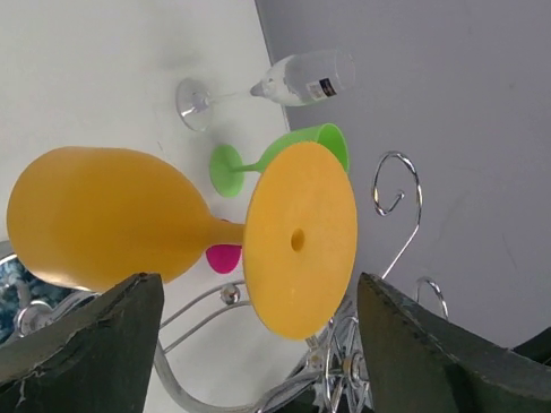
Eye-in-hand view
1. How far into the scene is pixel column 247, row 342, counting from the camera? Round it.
The distance from the camera to pixel column 247, row 342 is 71 centimetres.
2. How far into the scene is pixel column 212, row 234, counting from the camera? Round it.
The distance from the camera to pixel column 212, row 234 is 22 centimetres.
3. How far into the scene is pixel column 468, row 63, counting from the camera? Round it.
The distance from the camera to pixel column 468, row 63 is 73 centimetres.
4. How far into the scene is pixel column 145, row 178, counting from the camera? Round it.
The distance from the camera to pixel column 145, row 178 is 23 centimetres.
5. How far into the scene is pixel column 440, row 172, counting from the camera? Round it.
The distance from the camera to pixel column 440, row 172 is 81 centimetres.
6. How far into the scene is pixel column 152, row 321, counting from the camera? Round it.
The distance from the camera to pixel column 152, row 321 is 13 centimetres.
